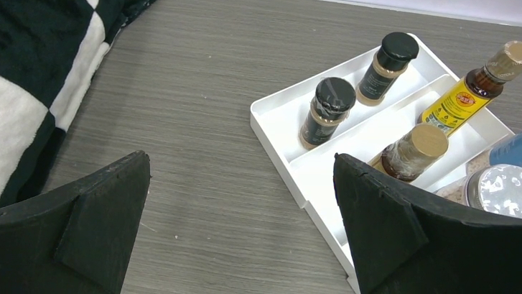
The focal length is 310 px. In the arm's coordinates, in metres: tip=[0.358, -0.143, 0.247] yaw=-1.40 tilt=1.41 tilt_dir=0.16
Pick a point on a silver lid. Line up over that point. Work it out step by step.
Silver lid: at (507, 191)
Spot straight below the gripper: (234, 244)
Gap right in the image ≈ 0.194 m
Gap up in the image ≈ 0.009 m
Image right, in the arm's axes = (cos(yaw), sin(yaw)) = (cos(-1.40), sin(-1.40)) = (0.170, -0.985)
Image up, in the arm's axes = (-sin(yaw), cos(yaw)) = (0.985, 0.170)
Move = gap right × image right + gap up × image up = 0.194 × (0.170, -0.985) + 0.009 × (0.985, 0.170) = (0.042, -0.190) m
Target = tip + move = (0.358, -0.143) + (0.042, -0.190) = (0.400, -0.333) m
Distance to move = √(0.042² + (-0.190)²) = 0.195 m
Lined up to begin with (within 0.02 m)? 0.195 ≥ 0.02, so no
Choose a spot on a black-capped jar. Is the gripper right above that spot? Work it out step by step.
Black-capped jar: at (334, 100)
Spot straight below the gripper: (234, 244)
Gap right in the image ≈ 0.097 m
Gap up in the image ≈ 0.117 m
Image right, in the arm's axes = (cos(yaw), sin(yaw)) = (cos(-1.40), sin(-1.40)) = (0.170, -0.985)
Image up, in the arm's axes = (-sin(yaw), cos(yaw)) = (0.985, 0.170)
Move = gap right × image right + gap up × image up = 0.097 × (0.170, -0.985) + 0.117 × (0.985, 0.170) = (0.132, -0.076) m
Target = tip + move = (0.358, -0.143) + (0.132, -0.076) = (0.490, -0.219) m
Distance to move = √(0.132² + (-0.076)²) = 0.152 m
Lined up (within 0.02 m)? 0.152 ≥ 0.02, so no
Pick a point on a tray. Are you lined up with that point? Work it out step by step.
Tray: at (376, 125)
Spot straight below the gripper: (234, 244)
Gap right in the image ≈ 0.188 m
Gap up in the image ≈ 0.147 m
Image right, in the arm's axes = (cos(yaw), sin(yaw)) = (cos(-1.40), sin(-1.40)) = (0.170, -0.985)
Image up, in the arm's axes = (-sin(yaw), cos(yaw)) = (0.985, 0.170)
Move = gap right × image right + gap up × image up = 0.188 × (0.170, -0.985) + 0.147 × (0.985, 0.170) = (0.177, -0.160) m
Target = tip + move = (0.358, -0.143) + (0.177, -0.160) = (0.535, -0.303) m
Distance to move = √(0.177² + (-0.160)²) = 0.239 m
Lined up (within 0.02 m)? 0.239 ≥ 0.02, so no
